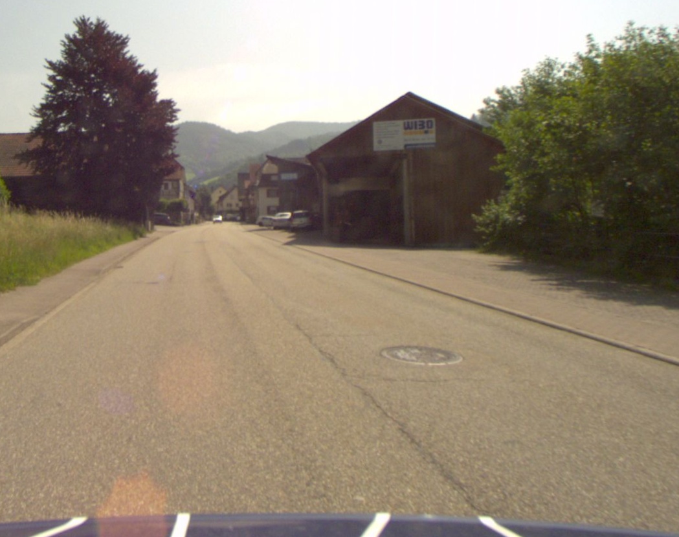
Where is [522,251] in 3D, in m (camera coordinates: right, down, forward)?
(6.41, -0.74, 25.01)

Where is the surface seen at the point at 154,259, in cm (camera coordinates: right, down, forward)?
(-670, -27, 2023)

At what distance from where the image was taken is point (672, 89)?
14119 mm

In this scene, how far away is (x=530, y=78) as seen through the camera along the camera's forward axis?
20.9m

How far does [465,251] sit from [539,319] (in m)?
18.1

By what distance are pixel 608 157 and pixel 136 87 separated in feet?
92.6

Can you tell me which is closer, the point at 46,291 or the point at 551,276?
the point at 46,291

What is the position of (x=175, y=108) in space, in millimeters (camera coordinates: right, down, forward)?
(-11073, -10619, 37352)

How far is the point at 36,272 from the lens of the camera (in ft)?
42.2

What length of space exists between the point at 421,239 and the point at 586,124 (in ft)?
54.2

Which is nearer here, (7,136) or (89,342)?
(89,342)

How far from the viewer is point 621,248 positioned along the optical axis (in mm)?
16353

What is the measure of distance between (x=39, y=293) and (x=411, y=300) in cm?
741

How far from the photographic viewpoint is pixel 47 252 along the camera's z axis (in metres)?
14.1

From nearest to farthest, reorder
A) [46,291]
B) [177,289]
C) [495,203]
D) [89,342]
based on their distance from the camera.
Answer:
[89,342], [46,291], [177,289], [495,203]

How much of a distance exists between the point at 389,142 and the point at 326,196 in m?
9.18

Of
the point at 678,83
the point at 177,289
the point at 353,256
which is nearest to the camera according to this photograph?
the point at 177,289

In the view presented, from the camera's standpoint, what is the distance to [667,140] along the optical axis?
13729 millimetres

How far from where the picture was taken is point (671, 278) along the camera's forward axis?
16.7m

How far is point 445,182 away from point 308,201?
731 inches

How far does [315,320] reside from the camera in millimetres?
9266

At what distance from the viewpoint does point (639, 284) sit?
1550cm

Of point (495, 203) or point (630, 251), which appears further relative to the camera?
point (495, 203)
